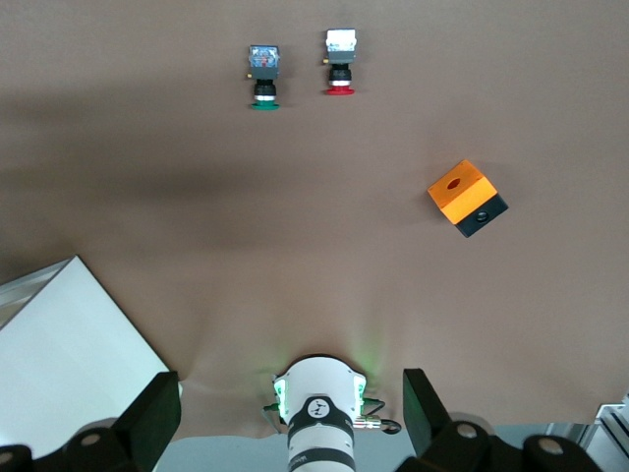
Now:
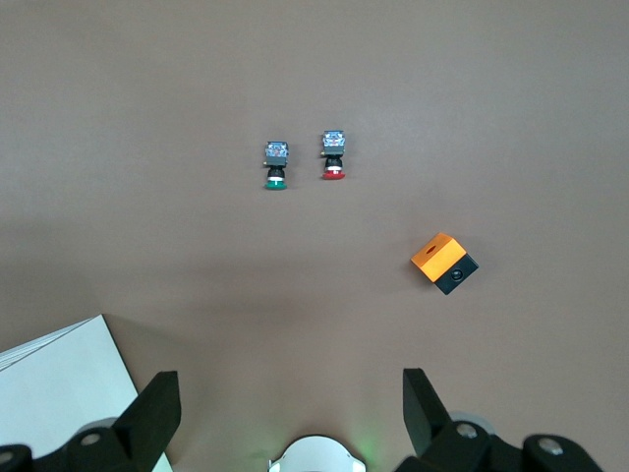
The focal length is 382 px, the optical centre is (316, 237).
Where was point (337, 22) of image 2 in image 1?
out of view
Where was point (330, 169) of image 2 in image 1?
[336, 84]
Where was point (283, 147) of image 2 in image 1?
[273, 52]
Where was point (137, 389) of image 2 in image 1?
[134, 327]
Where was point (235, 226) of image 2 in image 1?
[218, 155]
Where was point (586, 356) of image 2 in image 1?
[595, 282]
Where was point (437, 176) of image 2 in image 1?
[471, 89]
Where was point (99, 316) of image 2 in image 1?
[76, 258]
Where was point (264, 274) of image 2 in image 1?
[258, 209]
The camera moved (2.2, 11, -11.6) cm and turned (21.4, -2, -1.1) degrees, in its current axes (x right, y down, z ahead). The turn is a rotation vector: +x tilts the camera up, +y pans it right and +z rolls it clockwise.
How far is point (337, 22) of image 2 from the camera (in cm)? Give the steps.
Match in image 1: out of view, so can't triangulate
Depth ~ 63.1 cm
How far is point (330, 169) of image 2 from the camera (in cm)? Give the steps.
Match in image 1: (336, 84)
Lens distortion: small
With the camera's turn undone = (336, 84) rotated by (-21.4, 2, 1.1) degrees = (349, 234)
Disparity in y = 234 - 169 = 65 px
Pixels from centre = 234 - 237 = -3 px
Depth = (focal length * move down - pixels from centre * move ahead) / disparity = (382 * 11 - (-3) * (-11.6)) / 65 = (4202 - 34.8) / 65 = 4167.2 / 65 = 64.1 cm
